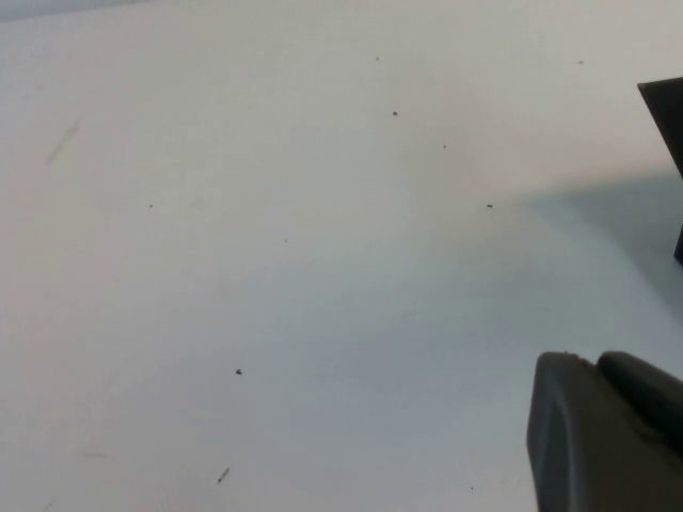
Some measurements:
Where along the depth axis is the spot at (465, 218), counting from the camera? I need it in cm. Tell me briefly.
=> About 33.0 centimeters from the camera.
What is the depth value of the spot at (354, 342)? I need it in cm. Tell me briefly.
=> It's roughly 28.4 centimeters from the lens.
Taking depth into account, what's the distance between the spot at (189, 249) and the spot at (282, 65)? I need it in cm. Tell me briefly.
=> I'd say 18.5 centimeters.
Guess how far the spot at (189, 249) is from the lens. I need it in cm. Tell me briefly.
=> 34.2 centimeters, roughly.
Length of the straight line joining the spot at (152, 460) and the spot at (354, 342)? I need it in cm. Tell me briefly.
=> ~9.6 centimeters
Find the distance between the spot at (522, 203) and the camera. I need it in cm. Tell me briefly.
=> It's about 33.2 centimeters away.
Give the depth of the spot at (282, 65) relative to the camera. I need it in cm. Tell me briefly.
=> Approximately 46.3 centimeters.
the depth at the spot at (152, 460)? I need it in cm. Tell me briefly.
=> Maybe 25.8 centimeters.
